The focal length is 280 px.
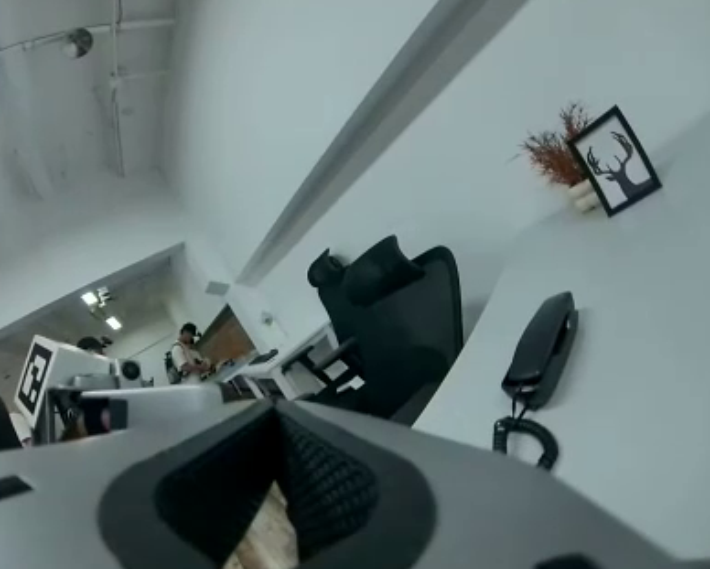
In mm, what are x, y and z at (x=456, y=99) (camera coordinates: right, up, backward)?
(381, 630, -858)

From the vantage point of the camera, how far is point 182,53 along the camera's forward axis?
127.5 centimetres

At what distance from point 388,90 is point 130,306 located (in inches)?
187.96

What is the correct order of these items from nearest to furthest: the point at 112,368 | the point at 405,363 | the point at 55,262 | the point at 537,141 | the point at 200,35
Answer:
the point at 112,368 → the point at 537,141 → the point at 405,363 → the point at 200,35 → the point at 55,262

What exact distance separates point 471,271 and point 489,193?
0.324 m

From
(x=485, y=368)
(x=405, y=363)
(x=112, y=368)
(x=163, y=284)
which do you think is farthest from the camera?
(x=163, y=284)

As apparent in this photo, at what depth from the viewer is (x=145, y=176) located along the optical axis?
2219 mm

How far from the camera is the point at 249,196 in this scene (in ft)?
5.256

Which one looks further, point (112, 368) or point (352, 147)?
point (352, 147)

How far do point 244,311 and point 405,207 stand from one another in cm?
193.2

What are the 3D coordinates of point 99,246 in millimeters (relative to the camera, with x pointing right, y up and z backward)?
(-2255, 327, -1798)

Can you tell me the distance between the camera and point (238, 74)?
1138 millimetres

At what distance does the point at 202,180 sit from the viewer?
1.895 meters

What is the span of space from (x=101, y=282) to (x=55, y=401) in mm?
2610

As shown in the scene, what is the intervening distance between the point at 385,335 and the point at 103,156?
3.012 metres

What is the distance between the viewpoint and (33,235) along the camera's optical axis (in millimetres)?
1425

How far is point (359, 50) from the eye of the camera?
0.803m

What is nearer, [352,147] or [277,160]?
[352,147]

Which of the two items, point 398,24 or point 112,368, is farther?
point 398,24

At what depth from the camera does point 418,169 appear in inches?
42.51

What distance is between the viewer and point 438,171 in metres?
1.037

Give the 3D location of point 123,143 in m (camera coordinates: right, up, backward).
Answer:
(-2.012, 1.277, -1.733)

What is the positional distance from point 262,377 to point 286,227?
3.587 ft
